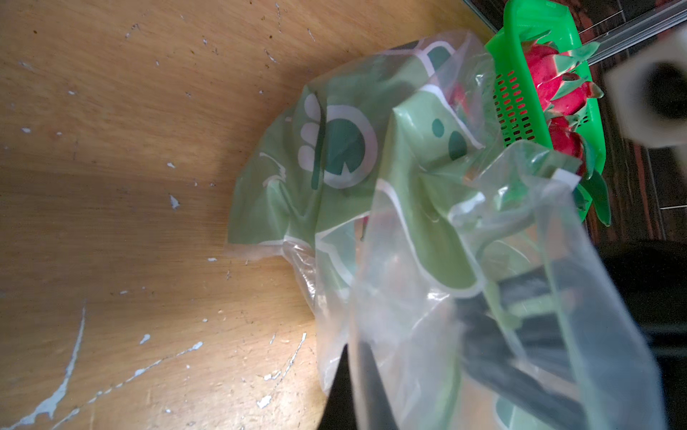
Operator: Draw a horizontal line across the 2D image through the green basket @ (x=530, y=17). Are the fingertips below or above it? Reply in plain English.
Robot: In the 2D image, the fingertips are below the green basket @ (x=530, y=17).
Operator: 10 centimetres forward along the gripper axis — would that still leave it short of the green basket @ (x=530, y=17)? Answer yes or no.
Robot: yes
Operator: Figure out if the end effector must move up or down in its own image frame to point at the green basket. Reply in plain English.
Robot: Go up to aim at the green basket.
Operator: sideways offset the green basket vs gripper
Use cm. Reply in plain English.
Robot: Looks like 23.3 centimetres right.
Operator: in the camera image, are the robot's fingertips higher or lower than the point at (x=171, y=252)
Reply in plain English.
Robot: The robot's fingertips are lower in the camera image.
